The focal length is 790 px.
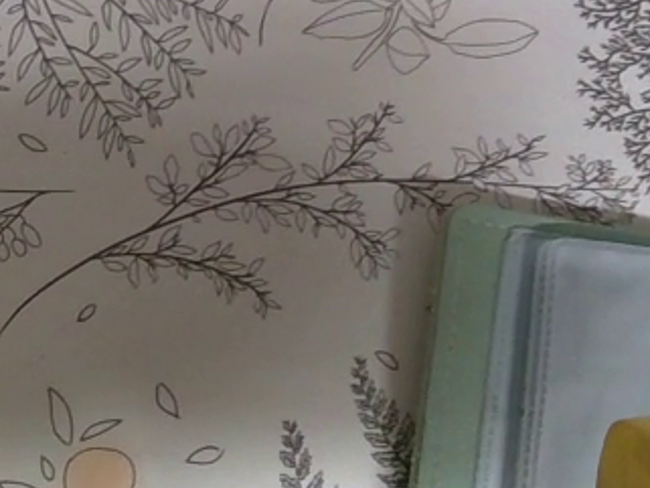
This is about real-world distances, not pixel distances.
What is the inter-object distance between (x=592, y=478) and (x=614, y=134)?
0.07 metres

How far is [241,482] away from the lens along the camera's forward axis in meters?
0.15

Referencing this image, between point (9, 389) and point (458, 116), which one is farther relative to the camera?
point (458, 116)

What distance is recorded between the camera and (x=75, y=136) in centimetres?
14.7

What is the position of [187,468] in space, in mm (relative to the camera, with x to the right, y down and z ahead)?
(-26, 41, 149)

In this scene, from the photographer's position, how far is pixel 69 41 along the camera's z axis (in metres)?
0.15

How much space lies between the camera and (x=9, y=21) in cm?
14.6

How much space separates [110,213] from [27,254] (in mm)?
17

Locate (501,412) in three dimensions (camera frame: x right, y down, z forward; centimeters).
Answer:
(3.2, 3.1, 15.5)

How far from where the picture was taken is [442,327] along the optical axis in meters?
0.15

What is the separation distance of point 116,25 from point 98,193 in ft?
0.11

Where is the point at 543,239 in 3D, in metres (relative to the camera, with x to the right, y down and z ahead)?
(0.042, -0.001, 0.156)

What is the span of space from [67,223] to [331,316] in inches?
2.11

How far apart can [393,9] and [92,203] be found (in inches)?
2.89

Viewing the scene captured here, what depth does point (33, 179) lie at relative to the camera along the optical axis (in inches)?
5.72

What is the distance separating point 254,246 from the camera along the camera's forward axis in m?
0.15

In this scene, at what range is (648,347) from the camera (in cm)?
15.7

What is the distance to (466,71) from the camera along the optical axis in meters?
0.17

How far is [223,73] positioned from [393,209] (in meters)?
0.04
